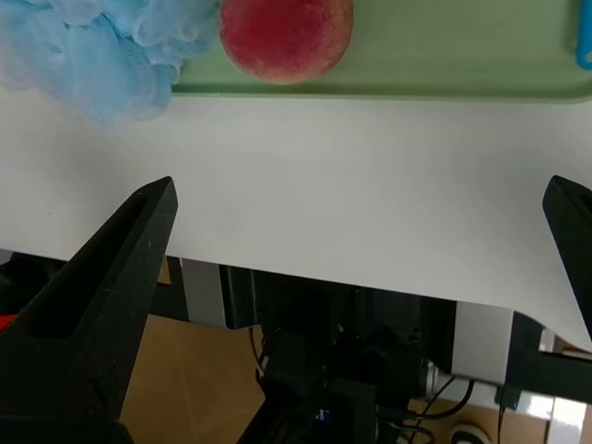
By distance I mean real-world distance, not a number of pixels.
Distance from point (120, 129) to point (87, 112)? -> I'd say 4.6 in.
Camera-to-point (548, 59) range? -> 10.0 in or so.
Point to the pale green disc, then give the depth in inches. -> This photo doesn't show any pale green disc.
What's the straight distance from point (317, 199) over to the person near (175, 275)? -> There isn't a person in this view.
